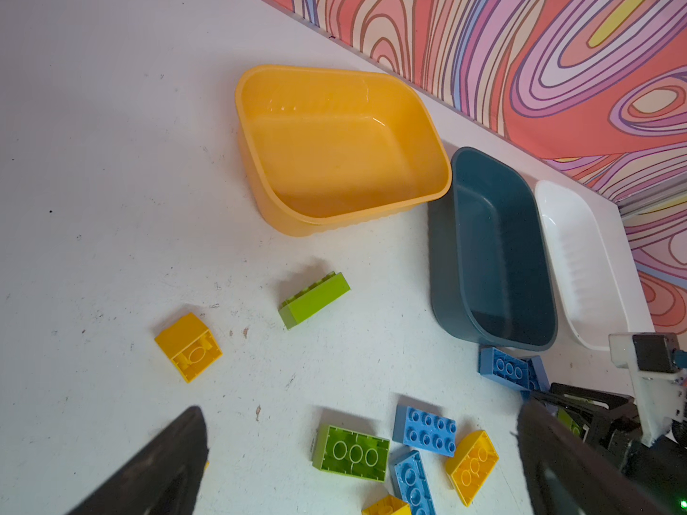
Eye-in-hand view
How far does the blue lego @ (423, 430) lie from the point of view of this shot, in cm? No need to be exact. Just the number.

32

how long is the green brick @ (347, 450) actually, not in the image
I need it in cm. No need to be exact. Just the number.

7

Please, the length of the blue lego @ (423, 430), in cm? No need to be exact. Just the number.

7

